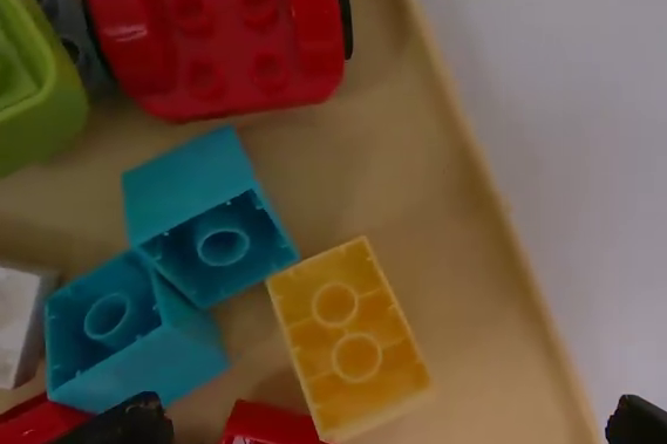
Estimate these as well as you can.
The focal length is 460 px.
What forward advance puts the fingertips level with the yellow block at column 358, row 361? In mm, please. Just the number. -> 27
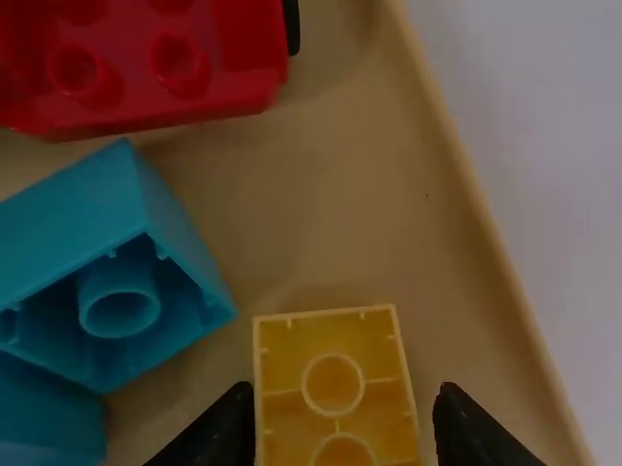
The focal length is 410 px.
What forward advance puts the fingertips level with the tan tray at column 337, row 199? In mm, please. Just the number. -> 26
